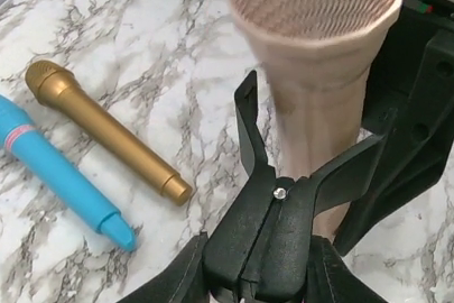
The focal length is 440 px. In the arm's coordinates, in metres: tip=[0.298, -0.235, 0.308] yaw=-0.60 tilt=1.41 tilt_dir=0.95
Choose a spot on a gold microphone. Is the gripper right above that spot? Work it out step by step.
Gold microphone: pixel (54, 86)
Where the gripper would land: (264, 249)
Error right in the picture: about -0.224 m
Error up in the picture: about 0.284 m
Picture right, in the arm's axes = (cos(yaw), sin(yaw)) = (cos(-0.60), sin(-0.60)) = (0.825, -0.565)
Picture up, in the arm's axes = (-sin(yaw), cos(yaw)) = (0.565, 0.825)
Move = error right * picture right + error up * picture up = -0.224 * (0.825, -0.565) + 0.284 * (0.565, 0.825) = (-0.024, 0.361) m
New position = tip + move = (0.298, -0.235) + (-0.024, 0.361) = (0.274, 0.126) m
Distance to move = sqrt((-0.024)^2 + 0.361^2) = 0.362 m
Lined up (within 0.02 m)? 0.362 >= 0.02, so no
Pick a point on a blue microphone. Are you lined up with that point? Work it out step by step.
Blue microphone: pixel (5, 121)
Where the gripper would land: (264, 249)
Error right in the picture: about -0.262 m
Error up in the picture: about 0.235 m
Picture right, in the arm's axes = (cos(yaw), sin(yaw)) = (cos(-0.60), sin(-0.60)) = (0.825, -0.565)
Picture up, in the arm's axes = (-sin(yaw), cos(yaw)) = (0.565, 0.825)
Move = error right * picture right + error up * picture up = -0.262 * (0.825, -0.565) + 0.235 * (0.565, 0.825) = (-0.083, 0.342) m
New position = tip + move = (0.298, -0.235) + (-0.083, 0.342) = (0.215, 0.107) m
Distance to move = sqrt((-0.083)^2 + 0.342^2) = 0.352 m
Lined up (within 0.02 m)? 0.352 >= 0.02, so no
